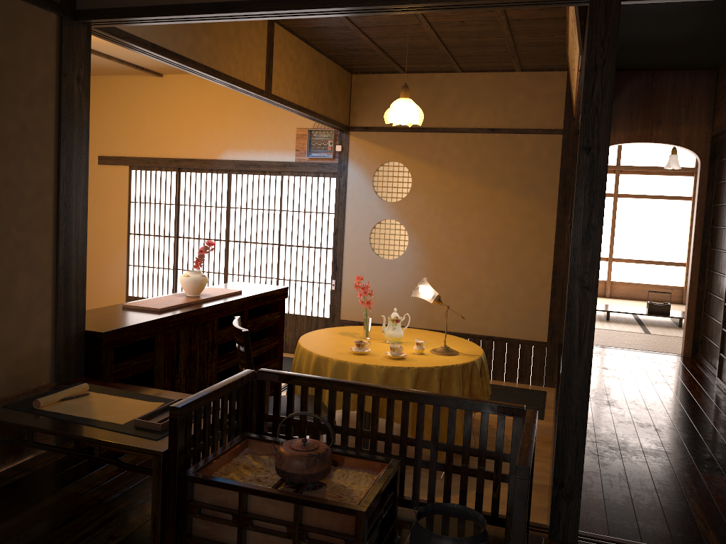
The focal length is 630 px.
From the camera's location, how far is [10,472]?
106 inches

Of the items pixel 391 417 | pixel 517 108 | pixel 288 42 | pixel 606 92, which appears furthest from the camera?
pixel 517 108

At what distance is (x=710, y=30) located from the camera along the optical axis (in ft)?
14.5

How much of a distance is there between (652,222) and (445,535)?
1305 centimetres

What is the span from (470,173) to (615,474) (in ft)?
12.2

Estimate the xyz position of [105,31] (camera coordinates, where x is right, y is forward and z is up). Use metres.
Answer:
(-1.27, 3.10, 1.10)

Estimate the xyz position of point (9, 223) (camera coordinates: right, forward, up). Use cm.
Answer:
(-150, 266, 13)

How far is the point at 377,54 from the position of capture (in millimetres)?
5730

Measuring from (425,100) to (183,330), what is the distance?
3.67 meters

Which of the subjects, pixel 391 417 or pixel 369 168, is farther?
pixel 369 168

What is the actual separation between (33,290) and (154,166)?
4.79 m

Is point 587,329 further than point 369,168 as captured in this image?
No

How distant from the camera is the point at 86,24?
2958 mm

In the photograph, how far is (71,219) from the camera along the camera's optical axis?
2.98m

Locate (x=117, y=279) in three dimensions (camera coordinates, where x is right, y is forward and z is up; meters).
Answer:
(-2.97, 7.61, -0.31)

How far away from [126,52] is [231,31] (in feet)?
8.24

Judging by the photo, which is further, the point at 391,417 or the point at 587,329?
the point at 391,417

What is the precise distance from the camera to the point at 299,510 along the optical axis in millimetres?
1953

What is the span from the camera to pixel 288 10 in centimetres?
258

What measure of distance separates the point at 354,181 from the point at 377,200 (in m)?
0.32

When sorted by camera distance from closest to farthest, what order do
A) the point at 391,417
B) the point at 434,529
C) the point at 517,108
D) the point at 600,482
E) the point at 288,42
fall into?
the point at 434,529, the point at 391,417, the point at 600,482, the point at 288,42, the point at 517,108

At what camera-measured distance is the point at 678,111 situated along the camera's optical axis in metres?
5.65

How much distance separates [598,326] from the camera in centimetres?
713
